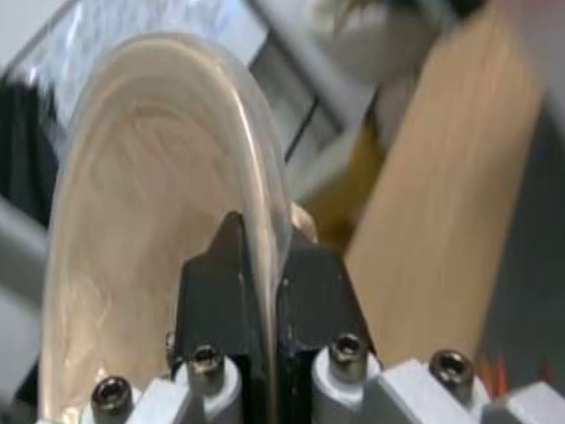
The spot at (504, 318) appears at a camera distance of 40 cm.
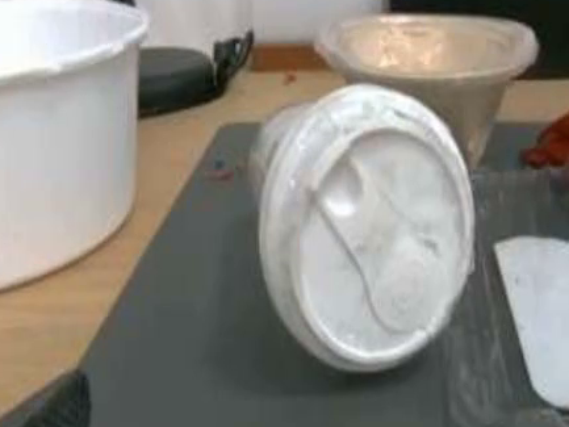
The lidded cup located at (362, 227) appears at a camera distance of 24 cm.
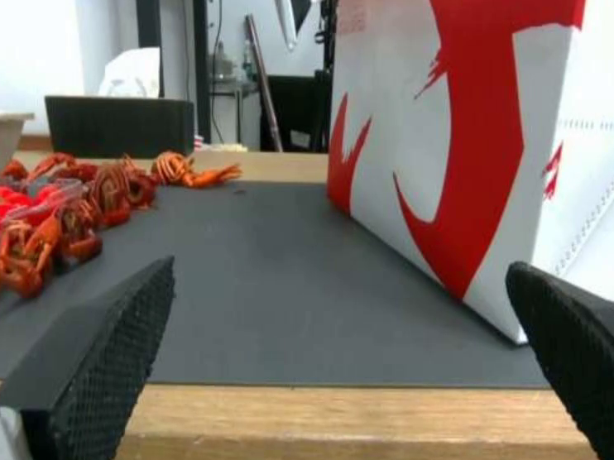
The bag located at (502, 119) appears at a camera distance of 23 cm.
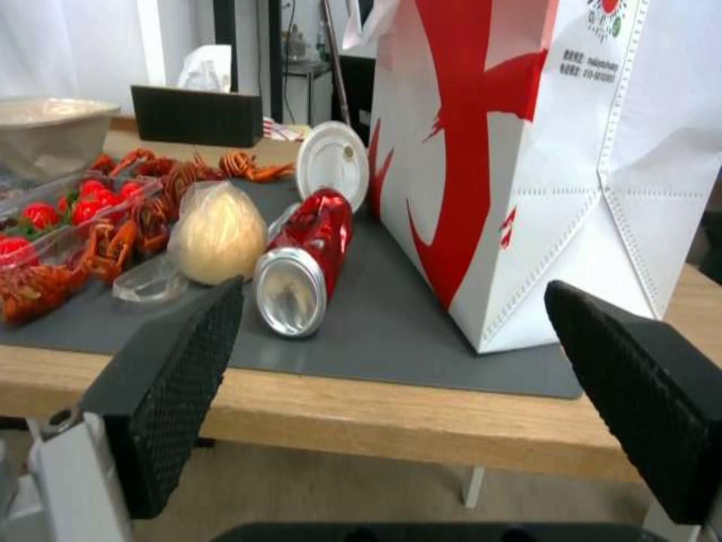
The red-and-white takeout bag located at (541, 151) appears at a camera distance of 24 cm.
